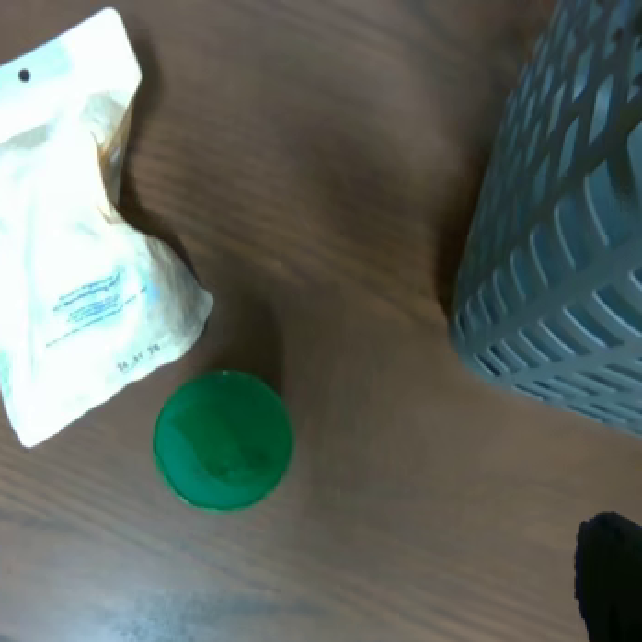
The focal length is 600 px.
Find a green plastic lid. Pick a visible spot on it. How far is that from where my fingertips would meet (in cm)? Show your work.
Where the fingertips would meet: at (278, 543), depth ≈ 9.5 cm
Green plastic lid: at (221, 429), depth ≈ 27.9 cm
Ahead = object depth - fingertip depth = 27.9 - 9.5 = 18.4 cm
Right of the fingertips ≈ -2.8 cm
Down from the fingertips ≈ 1.2 cm
Straight-line distance = sqrt(ahead^2 + right^2 + down^2) = sqrt(18.4^2 + (-2.8)^2 + 1.2^2) = 18.7 cm
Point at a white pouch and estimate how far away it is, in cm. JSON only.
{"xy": [91, 300], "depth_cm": 33.2}
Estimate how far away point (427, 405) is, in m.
0.38
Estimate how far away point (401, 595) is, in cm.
34.8
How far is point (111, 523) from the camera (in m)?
0.34
